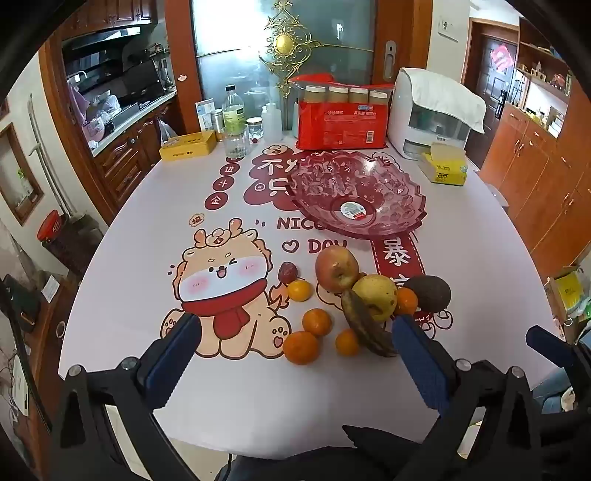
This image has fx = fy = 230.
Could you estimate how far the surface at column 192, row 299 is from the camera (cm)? 34 centimeters
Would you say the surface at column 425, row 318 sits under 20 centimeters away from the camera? No
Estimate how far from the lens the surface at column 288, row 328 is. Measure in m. 0.31 meters
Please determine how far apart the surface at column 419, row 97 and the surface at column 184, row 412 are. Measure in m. 0.82 meters
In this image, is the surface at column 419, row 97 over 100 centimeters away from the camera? No
